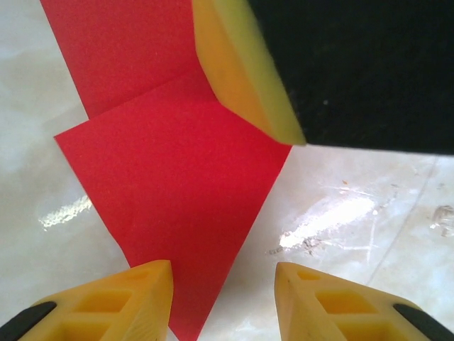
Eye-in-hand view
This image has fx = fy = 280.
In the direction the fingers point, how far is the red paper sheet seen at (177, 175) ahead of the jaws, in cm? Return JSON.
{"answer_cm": 2.7}
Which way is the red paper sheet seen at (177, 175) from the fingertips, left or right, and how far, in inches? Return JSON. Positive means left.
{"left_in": 0.7}
